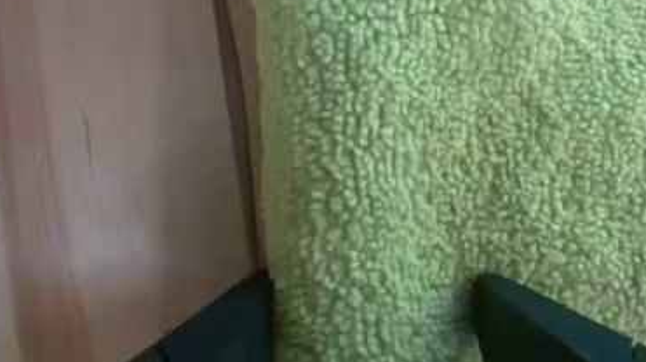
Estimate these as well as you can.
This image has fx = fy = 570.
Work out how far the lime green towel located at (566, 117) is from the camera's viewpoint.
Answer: Approx. 11.2 cm
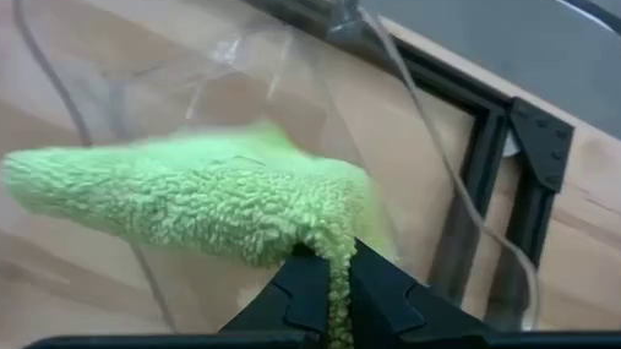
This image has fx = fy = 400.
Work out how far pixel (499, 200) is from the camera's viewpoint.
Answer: Approx. 32.0 cm
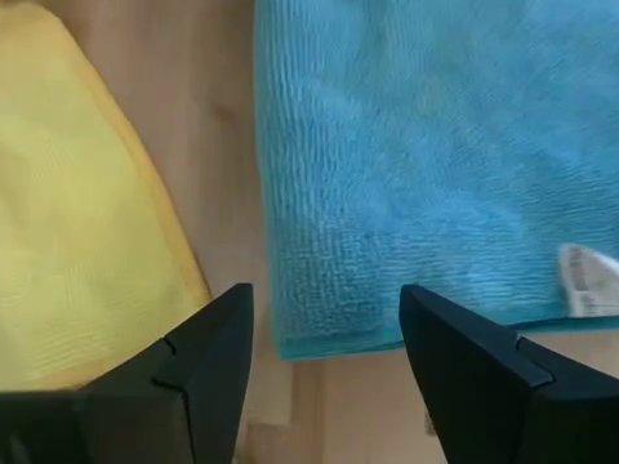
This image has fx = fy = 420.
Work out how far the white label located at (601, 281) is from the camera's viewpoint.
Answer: Approx. 12.2 cm
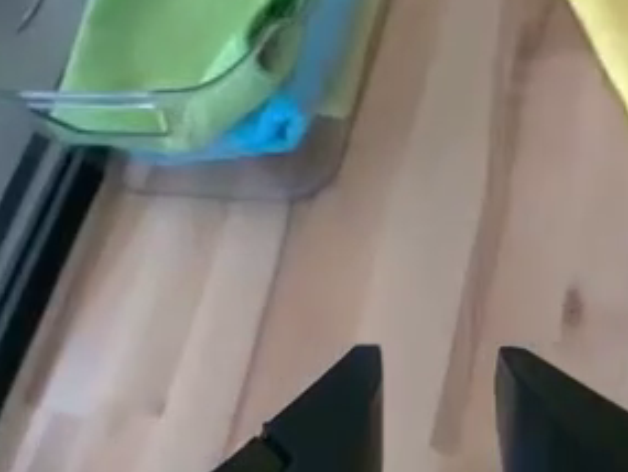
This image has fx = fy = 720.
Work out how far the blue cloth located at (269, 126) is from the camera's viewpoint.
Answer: Approx. 33.4 cm
